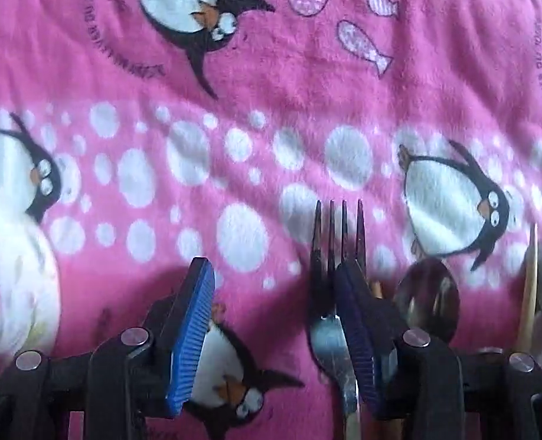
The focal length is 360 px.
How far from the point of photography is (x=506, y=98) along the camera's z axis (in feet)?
0.41

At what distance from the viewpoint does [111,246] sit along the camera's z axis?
133mm

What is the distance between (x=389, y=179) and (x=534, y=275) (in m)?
0.08

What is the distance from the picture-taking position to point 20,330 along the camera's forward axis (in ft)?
0.31

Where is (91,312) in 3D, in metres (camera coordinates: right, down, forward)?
(-0.069, 0.037, 0.125)

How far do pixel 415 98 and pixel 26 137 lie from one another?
0.17 metres

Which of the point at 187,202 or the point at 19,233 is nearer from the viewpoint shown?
the point at 19,233

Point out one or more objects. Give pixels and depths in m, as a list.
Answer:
- pink penguin cloth (278,83): 0.127 m
- fork (341,230): 0.135 m

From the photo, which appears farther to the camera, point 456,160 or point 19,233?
point 456,160

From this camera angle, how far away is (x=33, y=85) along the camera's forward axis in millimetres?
128

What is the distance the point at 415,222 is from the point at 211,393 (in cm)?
10.0

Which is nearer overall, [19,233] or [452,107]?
[19,233]

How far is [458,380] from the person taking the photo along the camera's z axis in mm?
65

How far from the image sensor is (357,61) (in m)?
0.12

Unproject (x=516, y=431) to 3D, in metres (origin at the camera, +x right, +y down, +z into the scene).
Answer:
(0.048, 0.043, 0.051)

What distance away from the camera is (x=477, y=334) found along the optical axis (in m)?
0.13

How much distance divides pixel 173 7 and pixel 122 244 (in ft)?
0.31

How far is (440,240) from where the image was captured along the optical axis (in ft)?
0.44
